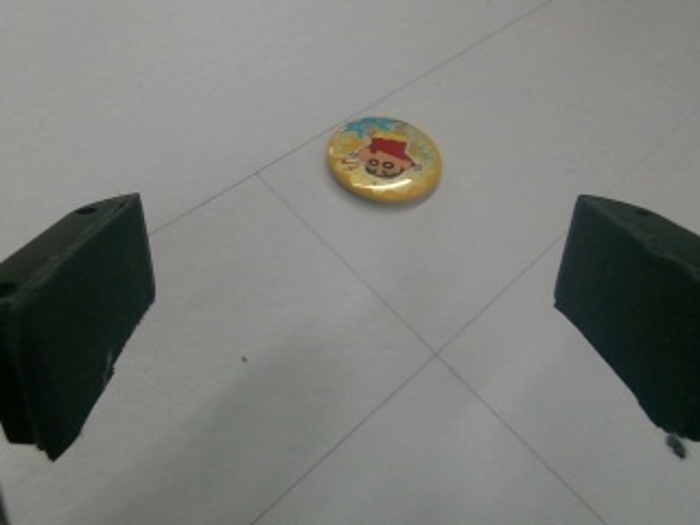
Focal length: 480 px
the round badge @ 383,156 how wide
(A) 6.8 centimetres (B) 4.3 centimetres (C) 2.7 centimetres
B

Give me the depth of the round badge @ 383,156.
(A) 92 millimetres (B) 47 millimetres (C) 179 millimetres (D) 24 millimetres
C

